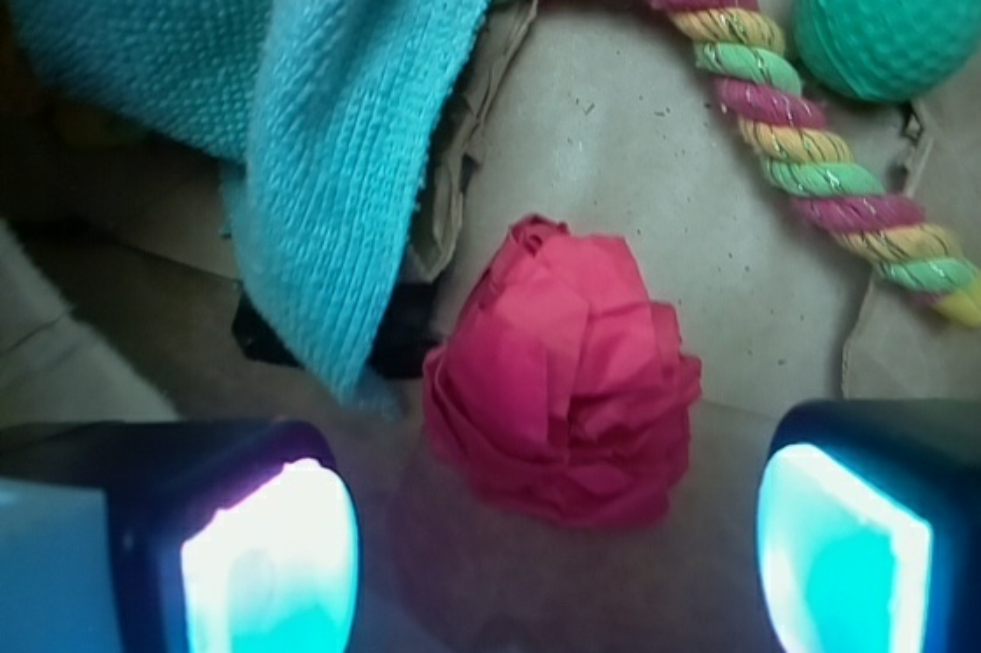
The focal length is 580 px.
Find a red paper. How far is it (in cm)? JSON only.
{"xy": [563, 386], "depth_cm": 9.9}
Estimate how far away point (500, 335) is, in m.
0.100
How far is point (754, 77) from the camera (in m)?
0.126
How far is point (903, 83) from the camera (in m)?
0.115
